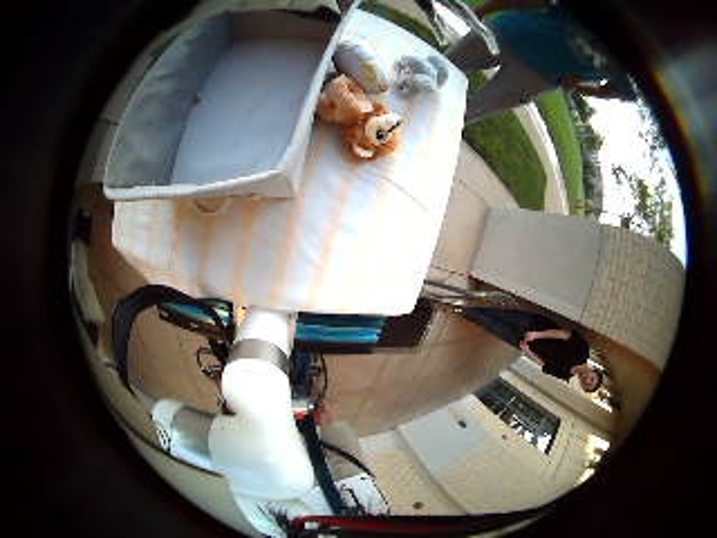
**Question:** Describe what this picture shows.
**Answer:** A fisheye view shows a white robot arm by a cloth-covered surface holding an open fabric bin and some plush toys, with a person standing in the background.

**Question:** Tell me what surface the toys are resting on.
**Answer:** They are resting on a white cloth cover with pale orange stripes.

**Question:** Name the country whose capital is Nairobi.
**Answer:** Kenya

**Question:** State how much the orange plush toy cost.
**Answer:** I can't tell the toy's price from a photo.

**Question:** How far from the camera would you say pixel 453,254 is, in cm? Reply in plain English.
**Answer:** Seen from the camera, pixel 453,254 lies at a depth of 145.6 cm.

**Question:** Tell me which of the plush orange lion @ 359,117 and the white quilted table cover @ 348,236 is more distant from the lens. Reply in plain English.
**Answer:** Of the plush orange lion @ 359,117 and the white quilted table cover @ 348,236, the one sitting further away is the white quilted table cover.

